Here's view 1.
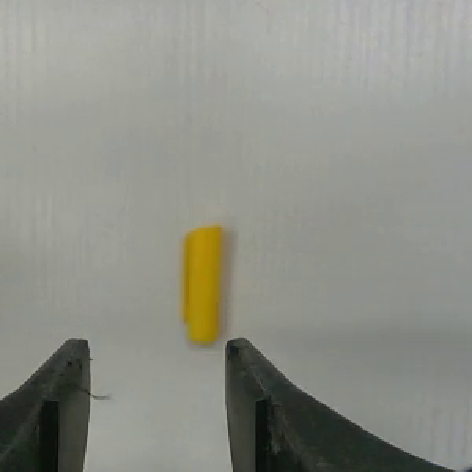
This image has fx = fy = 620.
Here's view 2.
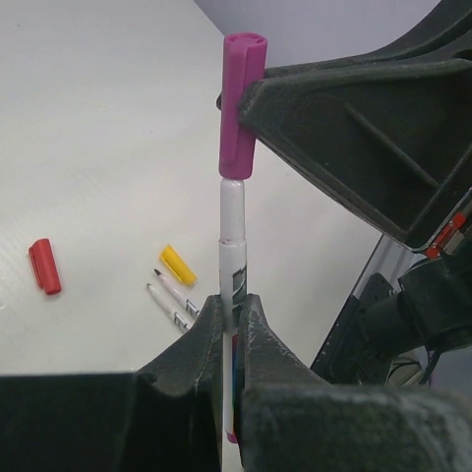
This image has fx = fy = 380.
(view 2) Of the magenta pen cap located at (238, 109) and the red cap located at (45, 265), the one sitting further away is the red cap.
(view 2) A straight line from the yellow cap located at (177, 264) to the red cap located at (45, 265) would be 11 centimetres long.
